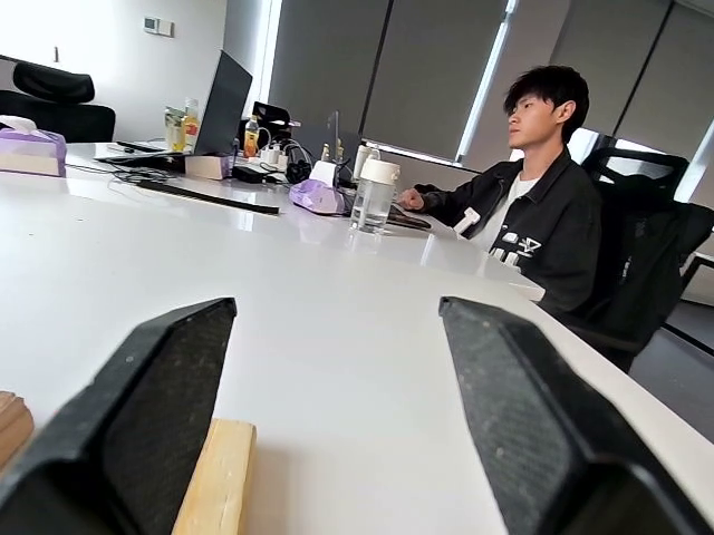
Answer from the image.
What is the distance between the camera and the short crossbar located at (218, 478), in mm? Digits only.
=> 138
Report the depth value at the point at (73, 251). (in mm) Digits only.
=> 340
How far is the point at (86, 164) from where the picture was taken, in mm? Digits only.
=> 715
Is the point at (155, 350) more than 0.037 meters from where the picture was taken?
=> Yes.
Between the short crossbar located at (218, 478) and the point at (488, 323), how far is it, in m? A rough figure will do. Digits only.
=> 0.13
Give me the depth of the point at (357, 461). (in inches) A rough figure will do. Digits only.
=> 7
